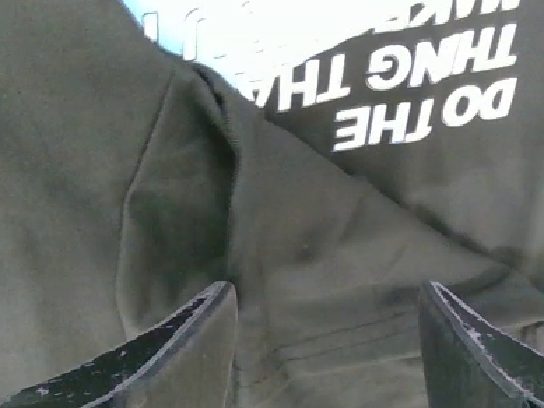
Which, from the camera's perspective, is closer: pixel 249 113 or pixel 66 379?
pixel 66 379

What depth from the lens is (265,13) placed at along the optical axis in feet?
0.448

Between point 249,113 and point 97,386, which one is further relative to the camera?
point 249,113

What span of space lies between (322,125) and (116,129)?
54 millimetres

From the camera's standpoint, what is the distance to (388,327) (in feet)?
0.634

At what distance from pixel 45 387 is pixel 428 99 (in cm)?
12.5

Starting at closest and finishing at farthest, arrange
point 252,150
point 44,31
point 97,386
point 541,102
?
1. point 97,386
2. point 44,31
3. point 252,150
4. point 541,102

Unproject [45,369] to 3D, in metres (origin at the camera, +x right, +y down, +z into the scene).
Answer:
(-0.067, 0.050, 0.171)

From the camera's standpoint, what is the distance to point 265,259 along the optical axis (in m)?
0.167

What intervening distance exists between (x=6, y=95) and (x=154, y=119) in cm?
3.2

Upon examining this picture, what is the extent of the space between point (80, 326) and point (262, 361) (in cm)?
5.9

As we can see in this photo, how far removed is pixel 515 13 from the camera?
15.3cm

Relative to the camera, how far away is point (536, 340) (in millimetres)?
199

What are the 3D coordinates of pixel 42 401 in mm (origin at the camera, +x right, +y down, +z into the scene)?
(-30, 26, 75)

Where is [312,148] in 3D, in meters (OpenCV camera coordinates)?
(0.012, -0.016, 0.159)

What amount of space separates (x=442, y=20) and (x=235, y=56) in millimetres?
58

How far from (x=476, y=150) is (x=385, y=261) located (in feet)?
0.155

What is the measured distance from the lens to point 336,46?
14.5 centimetres

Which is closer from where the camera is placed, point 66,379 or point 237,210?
point 66,379

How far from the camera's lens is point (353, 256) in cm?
17.4

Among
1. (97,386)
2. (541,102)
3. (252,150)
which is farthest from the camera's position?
(541,102)

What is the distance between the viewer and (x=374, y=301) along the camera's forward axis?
0.189 m

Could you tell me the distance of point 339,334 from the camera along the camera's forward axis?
0.632 ft
